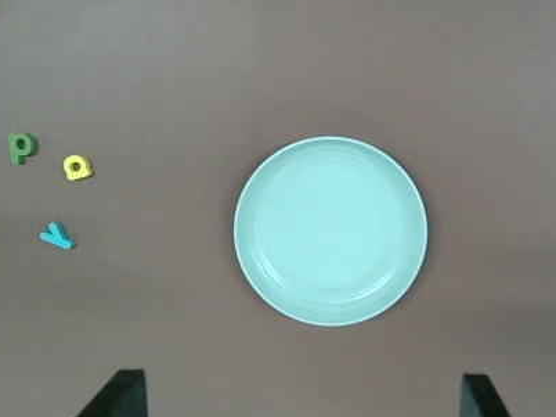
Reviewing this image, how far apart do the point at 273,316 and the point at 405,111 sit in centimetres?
26.5

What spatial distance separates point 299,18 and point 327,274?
0.878ft

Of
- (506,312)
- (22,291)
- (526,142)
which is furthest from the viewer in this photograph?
(22,291)

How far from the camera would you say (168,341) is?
62.5cm

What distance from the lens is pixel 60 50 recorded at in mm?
580

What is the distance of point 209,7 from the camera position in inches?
21.56

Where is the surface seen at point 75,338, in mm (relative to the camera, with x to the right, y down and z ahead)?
(-227, 147, 641)

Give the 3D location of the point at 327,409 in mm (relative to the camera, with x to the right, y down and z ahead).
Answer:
(57, 228, 612)

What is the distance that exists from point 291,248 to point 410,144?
16.7 centimetres

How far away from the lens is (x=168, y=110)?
1.885 ft

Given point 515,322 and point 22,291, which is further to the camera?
point 22,291

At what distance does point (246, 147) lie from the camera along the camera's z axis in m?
0.569

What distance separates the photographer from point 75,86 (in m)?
0.585

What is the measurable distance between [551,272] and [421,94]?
23.6 centimetres

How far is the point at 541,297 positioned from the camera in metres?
0.551

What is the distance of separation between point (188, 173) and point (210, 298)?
14.0cm

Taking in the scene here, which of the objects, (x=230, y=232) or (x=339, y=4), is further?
(x=230, y=232)

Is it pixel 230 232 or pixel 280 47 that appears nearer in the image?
pixel 280 47

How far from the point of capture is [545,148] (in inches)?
20.54

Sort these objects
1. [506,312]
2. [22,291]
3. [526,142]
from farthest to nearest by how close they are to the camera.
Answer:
[22,291], [506,312], [526,142]

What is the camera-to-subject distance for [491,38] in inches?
20.07

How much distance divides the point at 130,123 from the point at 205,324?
9.16 inches

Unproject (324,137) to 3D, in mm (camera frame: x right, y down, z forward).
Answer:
(47, -70, 529)
